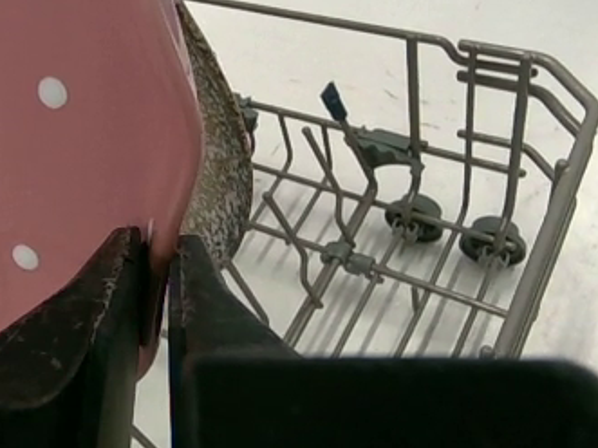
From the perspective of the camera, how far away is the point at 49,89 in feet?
0.45

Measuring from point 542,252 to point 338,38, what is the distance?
377mm

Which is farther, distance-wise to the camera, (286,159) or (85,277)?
(286,159)

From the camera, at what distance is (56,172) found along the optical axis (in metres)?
0.15

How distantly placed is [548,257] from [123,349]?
207 mm

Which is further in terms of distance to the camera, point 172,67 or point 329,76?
point 329,76

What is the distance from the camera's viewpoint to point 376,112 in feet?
1.78

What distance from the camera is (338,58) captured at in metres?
0.59

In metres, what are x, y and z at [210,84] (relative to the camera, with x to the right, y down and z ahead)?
(-0.036, -0.057, 0.287)

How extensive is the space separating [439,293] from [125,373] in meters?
0.33

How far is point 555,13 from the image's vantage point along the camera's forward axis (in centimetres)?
57.9

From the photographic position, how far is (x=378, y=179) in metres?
0.48

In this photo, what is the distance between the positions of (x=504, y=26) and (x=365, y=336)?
0.30m

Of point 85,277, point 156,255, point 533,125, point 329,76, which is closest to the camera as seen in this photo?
point 85,277

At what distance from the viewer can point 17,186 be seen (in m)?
0.15

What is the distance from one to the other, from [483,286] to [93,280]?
1.129ft

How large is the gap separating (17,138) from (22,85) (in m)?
0.01

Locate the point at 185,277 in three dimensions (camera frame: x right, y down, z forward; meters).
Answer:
(-0.018, 0.008, 0.112)

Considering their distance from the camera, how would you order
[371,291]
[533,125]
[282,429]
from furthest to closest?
1. [533,125]
2. [371,291]
3. [282,429]

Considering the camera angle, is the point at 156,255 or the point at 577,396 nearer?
the point at 577,396

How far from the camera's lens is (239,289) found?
461 millimetres

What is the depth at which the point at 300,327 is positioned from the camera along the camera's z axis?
0.43m

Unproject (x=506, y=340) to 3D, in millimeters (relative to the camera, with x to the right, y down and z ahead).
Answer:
(67, 38, 252)
